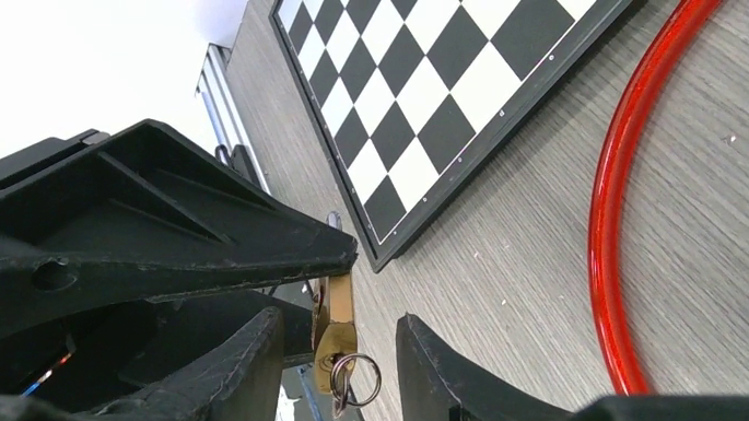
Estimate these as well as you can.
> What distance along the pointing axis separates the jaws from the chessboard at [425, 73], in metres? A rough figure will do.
Something like 0.20 metres.
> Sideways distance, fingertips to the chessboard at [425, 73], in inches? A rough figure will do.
2 inches to the right, approximately.
